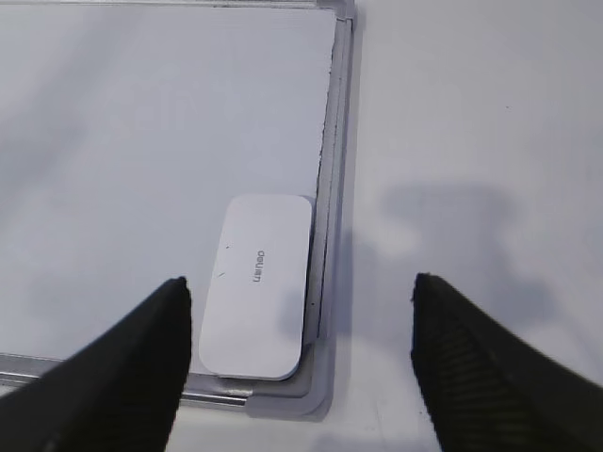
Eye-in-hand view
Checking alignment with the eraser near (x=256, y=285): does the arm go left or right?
left

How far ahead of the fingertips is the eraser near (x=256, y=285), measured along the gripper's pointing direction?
14.6 cm

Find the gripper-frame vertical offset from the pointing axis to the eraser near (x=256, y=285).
9.2 cm down

